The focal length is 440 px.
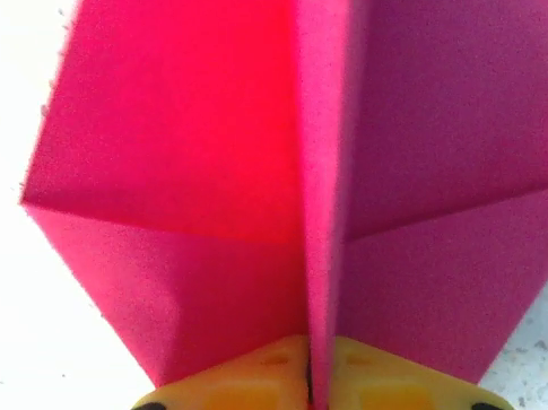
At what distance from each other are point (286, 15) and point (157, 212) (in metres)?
0.034

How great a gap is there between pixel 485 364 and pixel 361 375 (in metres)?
0.036

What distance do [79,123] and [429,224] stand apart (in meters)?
0.051

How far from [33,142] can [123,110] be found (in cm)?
6.1

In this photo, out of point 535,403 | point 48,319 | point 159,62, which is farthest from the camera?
point 48,319

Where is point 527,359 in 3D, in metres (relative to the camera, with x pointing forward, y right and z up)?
(0.087, 0.052, -0.032)

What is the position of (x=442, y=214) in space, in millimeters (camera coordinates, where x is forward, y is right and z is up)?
(65, 26, -1)

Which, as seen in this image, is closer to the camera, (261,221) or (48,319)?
(261,221)

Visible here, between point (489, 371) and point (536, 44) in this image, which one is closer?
point (536, 44)

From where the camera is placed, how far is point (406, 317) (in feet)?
0.246

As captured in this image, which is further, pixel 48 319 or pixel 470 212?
pixel 48 319

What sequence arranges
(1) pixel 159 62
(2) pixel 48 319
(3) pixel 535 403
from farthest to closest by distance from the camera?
1. (2) pixel 48 319
2. (3) pixel 535 403
3. (1) pixel 159 62

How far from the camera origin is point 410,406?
0.060m

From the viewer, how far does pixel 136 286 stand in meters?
0.068

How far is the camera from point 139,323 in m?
0.073

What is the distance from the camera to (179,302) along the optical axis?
0.233 ft

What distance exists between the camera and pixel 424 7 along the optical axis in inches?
2.44

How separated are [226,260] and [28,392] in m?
0.105

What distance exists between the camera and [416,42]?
0.205 feet

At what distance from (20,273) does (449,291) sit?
0.356 feet

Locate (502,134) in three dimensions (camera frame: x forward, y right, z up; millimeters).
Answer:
(65, 35, 11)

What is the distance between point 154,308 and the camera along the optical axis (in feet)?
0.234

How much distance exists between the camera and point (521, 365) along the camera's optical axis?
88 mm
